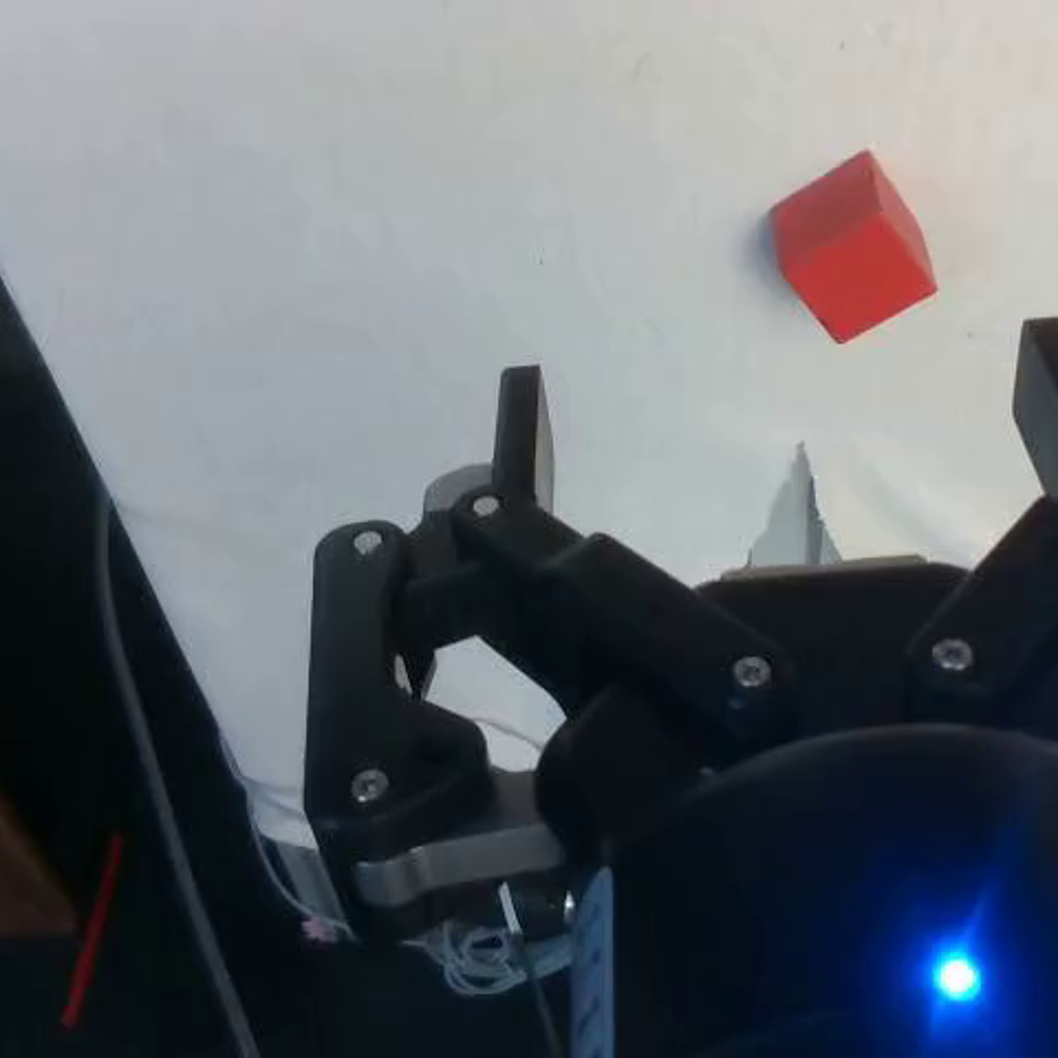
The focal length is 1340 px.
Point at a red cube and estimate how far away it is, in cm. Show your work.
Pixel: (851, 252)
Edge pixels: (810, 183), (892, 316)
Size in pixels = √((892 - 810)² + (316 - 183)²) = 156 px
Actual size ≈ 6.9 cm
Distance from the camera = focal length × actual size / size in pixels = 1340 × 6.9 / 156 = 59.3 cm
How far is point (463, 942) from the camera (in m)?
1.06
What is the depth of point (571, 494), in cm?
72.2
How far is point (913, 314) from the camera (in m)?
0.64
